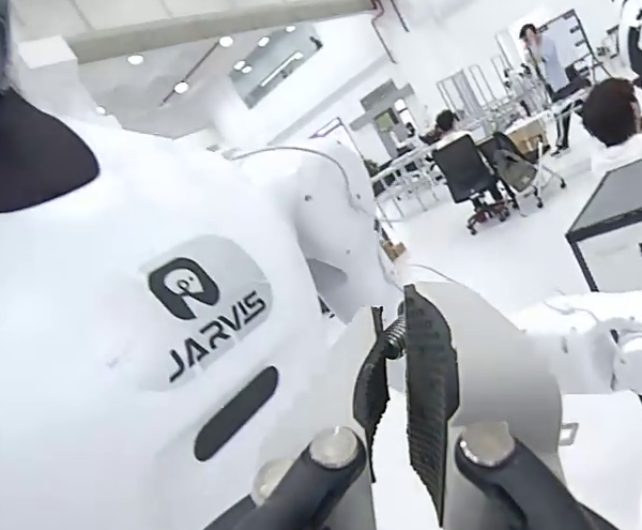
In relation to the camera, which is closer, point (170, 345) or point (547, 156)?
point (170, 345)

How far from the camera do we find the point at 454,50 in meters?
6.34

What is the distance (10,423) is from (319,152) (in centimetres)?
29.8

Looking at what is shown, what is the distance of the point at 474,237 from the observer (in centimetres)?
493.0

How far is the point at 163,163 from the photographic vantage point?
352mm

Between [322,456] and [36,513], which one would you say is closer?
[322,456]

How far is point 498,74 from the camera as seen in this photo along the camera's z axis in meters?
5.93

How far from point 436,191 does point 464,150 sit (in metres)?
1.71

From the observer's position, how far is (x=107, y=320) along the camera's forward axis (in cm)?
27.0

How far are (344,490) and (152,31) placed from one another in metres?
5.96

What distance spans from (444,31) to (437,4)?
0.32 meters

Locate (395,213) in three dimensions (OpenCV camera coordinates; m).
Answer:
(0.847, -0.597, 6.485)

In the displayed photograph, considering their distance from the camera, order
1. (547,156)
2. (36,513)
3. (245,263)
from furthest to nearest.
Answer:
(547,156) > (245,263) > (36,513)

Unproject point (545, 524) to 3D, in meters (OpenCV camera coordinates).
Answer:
(0.031, 0.037, 0.065)

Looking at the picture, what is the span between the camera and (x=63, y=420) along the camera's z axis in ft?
0.82

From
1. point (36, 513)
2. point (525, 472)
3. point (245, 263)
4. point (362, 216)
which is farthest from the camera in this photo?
point (362, 216)

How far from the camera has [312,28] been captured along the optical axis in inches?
258.05

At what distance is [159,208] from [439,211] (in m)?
5.79

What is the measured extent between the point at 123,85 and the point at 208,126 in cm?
102.4

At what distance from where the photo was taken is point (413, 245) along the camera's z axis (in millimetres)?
5640

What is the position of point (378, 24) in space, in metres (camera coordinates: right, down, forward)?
(0.648, -2.891, 6.558)

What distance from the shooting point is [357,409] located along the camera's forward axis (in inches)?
3.86
